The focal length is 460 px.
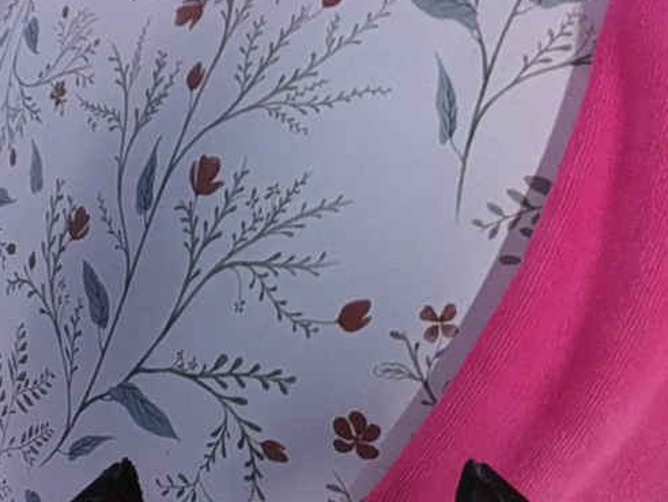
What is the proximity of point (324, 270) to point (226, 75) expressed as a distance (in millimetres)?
83

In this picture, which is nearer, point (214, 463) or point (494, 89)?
point (494, 89)

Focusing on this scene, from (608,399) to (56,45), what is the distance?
28.7 centimetres

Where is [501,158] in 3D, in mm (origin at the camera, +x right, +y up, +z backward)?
(50, 27, -129)

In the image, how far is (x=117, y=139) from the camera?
0.596ft

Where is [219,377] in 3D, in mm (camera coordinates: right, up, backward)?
(-41, -46, -159)

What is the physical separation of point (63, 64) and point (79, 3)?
0.04 m

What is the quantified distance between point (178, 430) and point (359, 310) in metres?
0.09

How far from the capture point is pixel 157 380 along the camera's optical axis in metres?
0.17

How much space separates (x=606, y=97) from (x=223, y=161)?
0.13m

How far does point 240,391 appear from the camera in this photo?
0.16 m

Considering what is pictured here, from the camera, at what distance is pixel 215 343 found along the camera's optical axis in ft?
0.53

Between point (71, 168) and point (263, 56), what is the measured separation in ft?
0.36

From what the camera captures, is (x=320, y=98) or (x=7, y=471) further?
(x=7, y=471)

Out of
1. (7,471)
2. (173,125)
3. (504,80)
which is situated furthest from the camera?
(7,471)

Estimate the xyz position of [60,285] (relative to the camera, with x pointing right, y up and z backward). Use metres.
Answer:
(-0.128, -0.016, -0.192)

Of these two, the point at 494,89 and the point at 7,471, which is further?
the point at 7,471

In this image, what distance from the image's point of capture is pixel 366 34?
0.14 m

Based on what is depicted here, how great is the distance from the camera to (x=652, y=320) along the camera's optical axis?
0.10m

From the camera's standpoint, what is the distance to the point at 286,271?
15.1 cm

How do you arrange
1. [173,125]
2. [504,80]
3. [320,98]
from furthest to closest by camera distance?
[173,125] → [320,98] → [504,80]

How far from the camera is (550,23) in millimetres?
124

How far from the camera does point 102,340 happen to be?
181 mm
